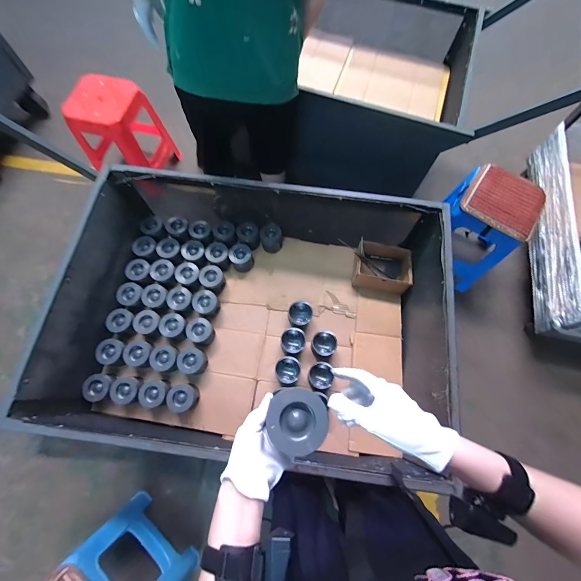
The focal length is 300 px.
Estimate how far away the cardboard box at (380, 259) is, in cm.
116.1
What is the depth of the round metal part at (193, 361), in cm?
104.0
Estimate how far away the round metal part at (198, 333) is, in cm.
107.4
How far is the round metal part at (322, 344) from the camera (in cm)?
105.8
